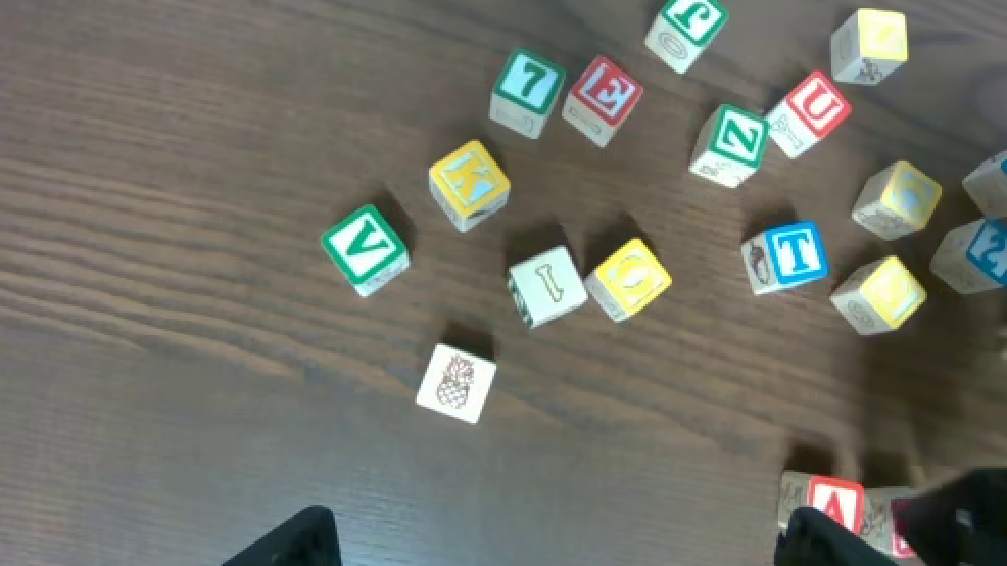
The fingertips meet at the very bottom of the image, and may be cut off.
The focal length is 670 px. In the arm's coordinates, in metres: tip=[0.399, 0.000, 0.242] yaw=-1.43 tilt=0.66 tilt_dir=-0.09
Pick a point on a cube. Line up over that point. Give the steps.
Cube: pixel (366, 248)
Where the gripper would land: (467, 464)
Error right in the image ≈ -0.051 m
Error up in the image ≈ 0.101 m
Image right, in the arm's axes = (cos(yaw), sin(yaw)) = (cos(-1.43), sin(-1.43)) = (0.140, -0.990)
Image up, in the arm's axes = (-sin(yaw), cos(yaw)) = (0.990, 0.140)
Move = error right * image right + error up * image up = -0.051 * (0.140, -0.990) + 0.101 * (0.990, 0.140) = (0.093, 0.065) m
Goal = tip + move = (0.399, 0.000) + (0.093, 0.065) = (0.492, 0.065) m
Length of the move = sqrt(0.093^2 + 0.065^2) = 0.113 m
Lined up to begin with (within 0.02 m)? 0.113 >= 0.02, so no
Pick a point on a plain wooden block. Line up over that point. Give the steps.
Plain wooden block: pixel (897, 205)
Where the gripper would land: (467, 464)
Error right in the image ≈ 0.229 m
Error up in the image ≈ 0.139 m
Image right, in the arm's axes = (cos(yaw), sin(yaw)) = (cos(-1.43), sin(-1.43)) = (0.140, -0.990)
Image up, in the arm's axes = (-sin(yaw), cos(yaw)) = (0.990, 0.140)
Move = error right * image right + error up * image up = 0.229 * (0.140, -0.990) + 0.139 * (0.990, 0.140) = (0.170, -0.207) m
Goal = tip + move = (0.399, 0.000) + (0.170, -0.207) = (0.569, -0.207) m
Length of the move = sqrt(0.170^2 + (-0.207)^2) = 0.268 m
Lined up to begin with (within 0.02 m)? 0.268 >= 0.02, so no
